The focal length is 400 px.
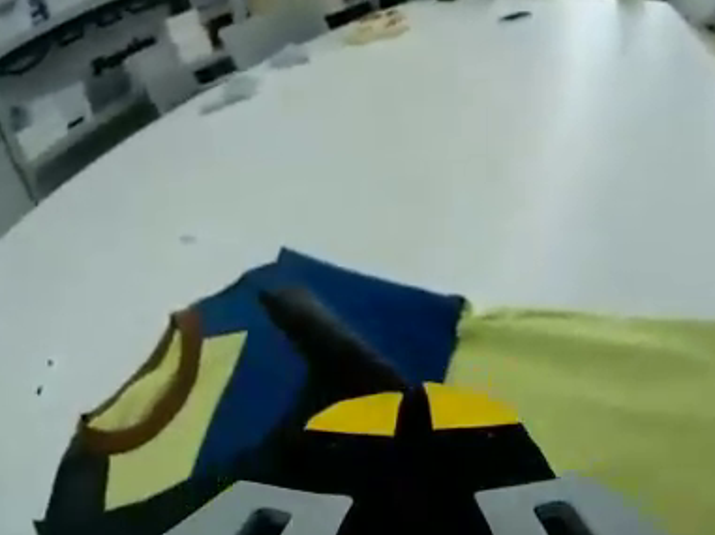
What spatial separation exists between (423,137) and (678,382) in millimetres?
364

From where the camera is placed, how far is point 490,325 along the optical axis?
22.1 centimetres

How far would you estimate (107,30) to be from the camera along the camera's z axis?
1.835 m

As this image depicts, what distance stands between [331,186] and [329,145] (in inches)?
3.98

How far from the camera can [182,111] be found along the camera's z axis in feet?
2.756

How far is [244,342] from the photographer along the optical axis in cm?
26.3

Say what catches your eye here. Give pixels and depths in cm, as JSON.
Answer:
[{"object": "navy sleeve", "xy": [361, 320], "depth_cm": 25.1}, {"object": "collar", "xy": [154, 404], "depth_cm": 23.7}]

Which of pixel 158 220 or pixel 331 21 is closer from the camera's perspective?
pixel 158 220

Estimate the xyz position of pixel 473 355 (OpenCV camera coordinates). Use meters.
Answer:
(0.065, 0.052, 0.218)

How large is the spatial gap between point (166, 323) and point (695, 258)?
1.342 feet

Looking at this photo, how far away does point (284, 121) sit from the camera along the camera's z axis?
590 mm

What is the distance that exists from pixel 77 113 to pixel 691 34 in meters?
2.498

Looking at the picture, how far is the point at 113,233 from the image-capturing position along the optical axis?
449mm

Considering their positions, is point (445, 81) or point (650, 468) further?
point (445, 81)

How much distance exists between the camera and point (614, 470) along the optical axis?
144mm

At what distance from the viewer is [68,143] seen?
142.0cm

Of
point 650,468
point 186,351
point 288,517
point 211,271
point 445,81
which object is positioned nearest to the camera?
point 288,517

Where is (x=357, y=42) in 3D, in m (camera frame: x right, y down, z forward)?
(-0.013, -0.600, 0.952)
